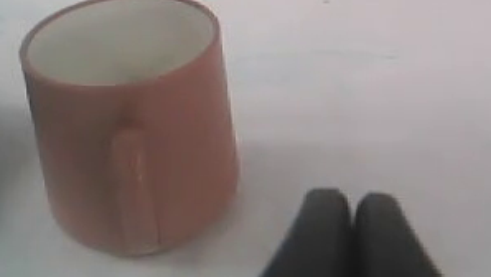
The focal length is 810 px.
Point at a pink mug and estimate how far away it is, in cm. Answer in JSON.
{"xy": [149, 152], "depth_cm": 32.0}
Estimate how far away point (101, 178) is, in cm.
33.0
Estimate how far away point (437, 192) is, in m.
0.391
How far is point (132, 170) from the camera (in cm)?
31.1
